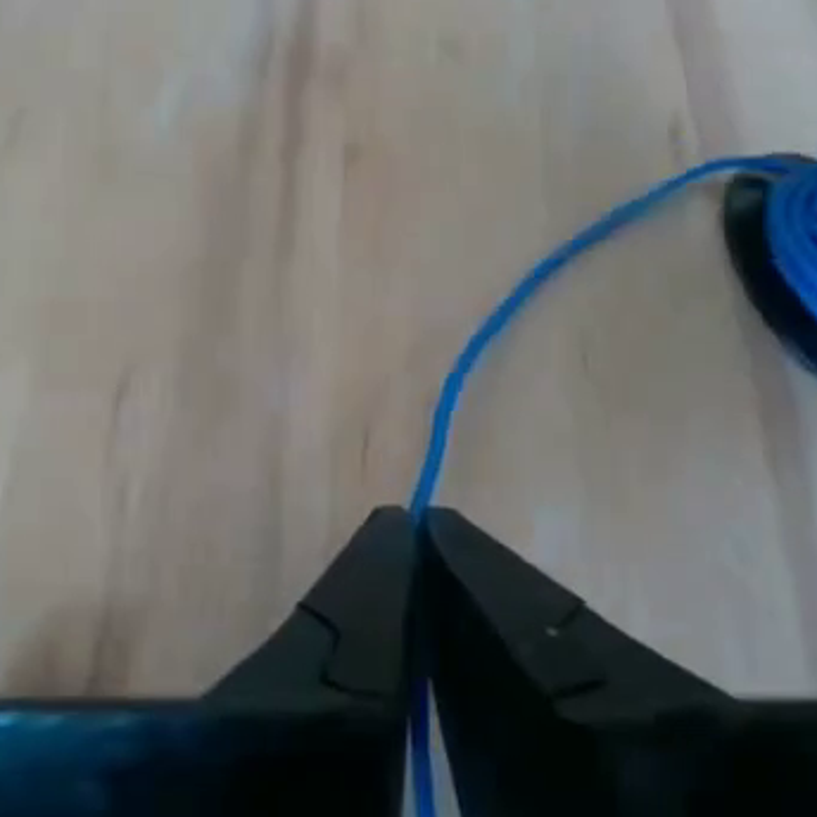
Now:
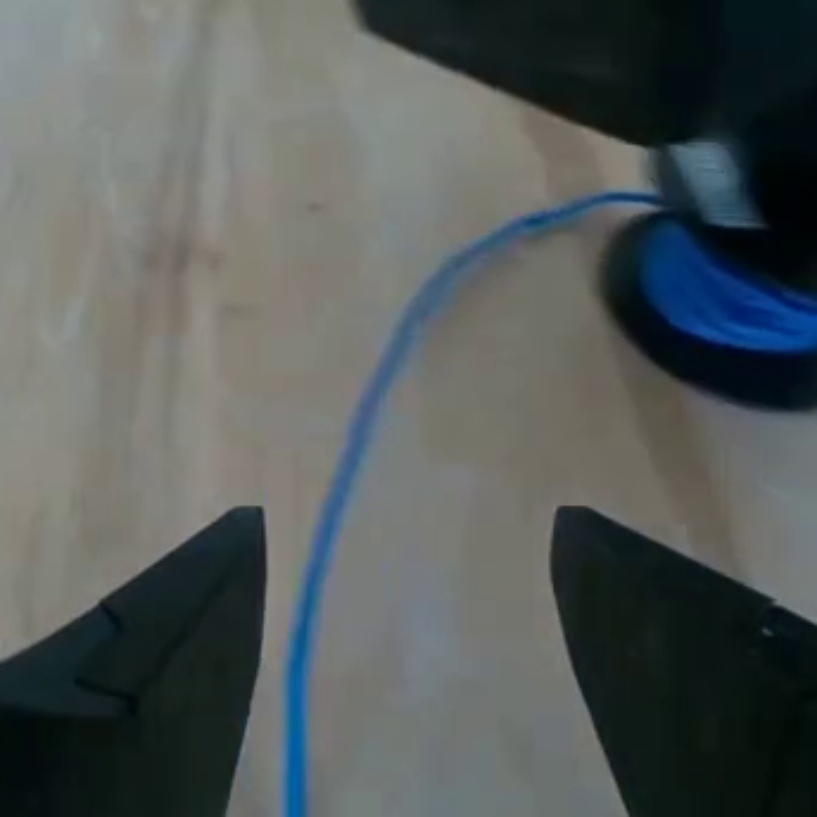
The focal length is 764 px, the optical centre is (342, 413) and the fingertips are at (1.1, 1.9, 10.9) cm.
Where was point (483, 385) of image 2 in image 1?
[616, 326]
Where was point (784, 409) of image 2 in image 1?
out of view
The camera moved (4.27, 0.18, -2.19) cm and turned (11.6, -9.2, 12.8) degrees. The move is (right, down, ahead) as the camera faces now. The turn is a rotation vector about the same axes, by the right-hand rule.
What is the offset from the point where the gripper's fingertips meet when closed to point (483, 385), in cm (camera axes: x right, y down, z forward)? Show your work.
Match in image 1: (616, 326)
Lens distortion: small
Corrected for the turn = (616, 326) rotated by (-11.6, 9.2, -12.8) degrees = (749, 403)
Parallax in x = 749 - 483 = 266 px
Pixels from centre = 749 - 342 = 407 px
Depth = (focal length * move right - pixels from centre * move ahead) / parallax = (764 * 4.27 - 407 * (-2.19)) / 266 = (3262.28 - (-891.33)) / 266 = 4153.61 / 266 = 15.6 cm
Right of the camera = (x - centre x) * depth / focal length = (483 - 342) * 15.6 / 764 = 2.9 cm
Down from the camera = (y - centre y) * depth / focal length = (385 - 413) * 15.6 / 764 = -0.6 cm
From the fingertips = (right, down, depth) - fingertips = (2.9, -0.6, 15.6) - (1.1, 1.9, 10.9) = (1.8, -2.5, 4.7) cm
Is that point where the fingertips would close? no
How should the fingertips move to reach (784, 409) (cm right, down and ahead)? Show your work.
Match in image 1: out of view, so can't triangulate
Depth ≈ 16.3 cm
Right of the camera = (x - centre x) * depth / focal length = (784 - 342) * 16.3 / 764 = 9.4 cm
Down from the camera = (y - centre y) * depth / focal length = (409 - 413) * 16.3 / 764 = -0.1 cm
From the fingertips = (right, down, depth) - fingertips = (9.4, -0.1, 16.3) - (1.1, 1.9, 10.9) = (8.3, -2.0, 5.4) cm
Is that point where the fingertips would close? no
